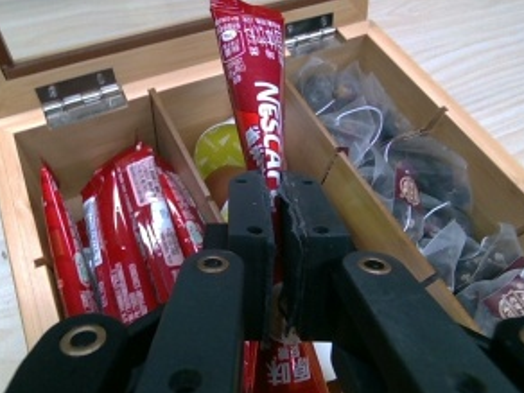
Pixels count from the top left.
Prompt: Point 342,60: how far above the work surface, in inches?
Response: 2.4

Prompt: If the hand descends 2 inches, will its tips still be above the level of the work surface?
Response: Yes

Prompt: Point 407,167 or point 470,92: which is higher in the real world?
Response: point 407,167

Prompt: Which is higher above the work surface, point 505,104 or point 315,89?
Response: point 315,89

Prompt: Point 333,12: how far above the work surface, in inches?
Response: 3.2

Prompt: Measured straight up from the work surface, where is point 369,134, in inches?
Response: 2.5

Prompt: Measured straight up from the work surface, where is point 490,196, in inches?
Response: 2.4

